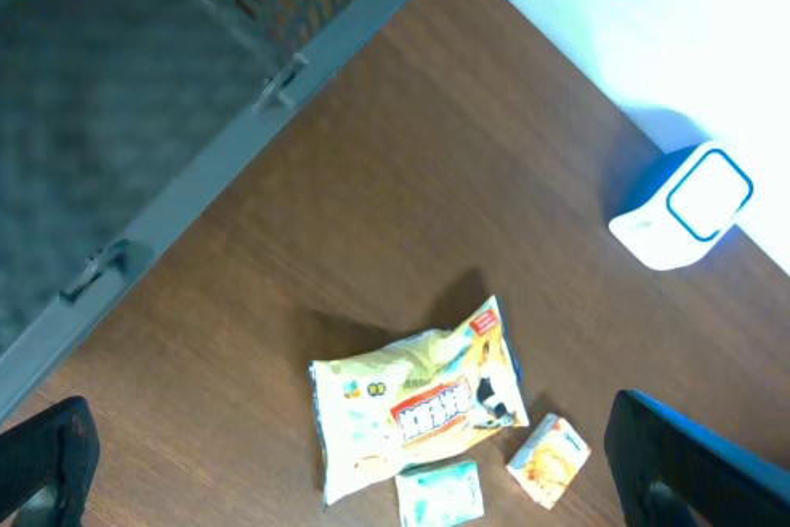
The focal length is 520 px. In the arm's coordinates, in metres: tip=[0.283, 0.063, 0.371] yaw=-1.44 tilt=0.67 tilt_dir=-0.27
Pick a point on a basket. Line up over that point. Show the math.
Basket: pixel (74, 80)
Going straight down, the gripper lands at: (223, 342)
Offset right in the image ≈ -0.131 m
Offset up in the image ≈ 0.214 m
Image right, in the arm's axes = (cos(yaw), sin(yaw)) = (cos(-1.44), sin(-1.44)) = (0.130, -0.991)
Image up, in the arm's axes = (-sin(yaw), cos(yaw)) = (0.991, 0.130)
Move = offset right × image right + offset up × image up = -0.131 × (0.130, -0.991) + 0.214 × (0.991, 0.130) = (0.195, 0.158) m
Target = tip + move = (0.283, 0.063) + (0.195, 0.158) = (0.478, 0.221) m
Length of the move = √(0.195² + 0.158²) = 0.251 m
Lined up before moving (within 0.02 m)? 0.251 ≥ 0.02, so no
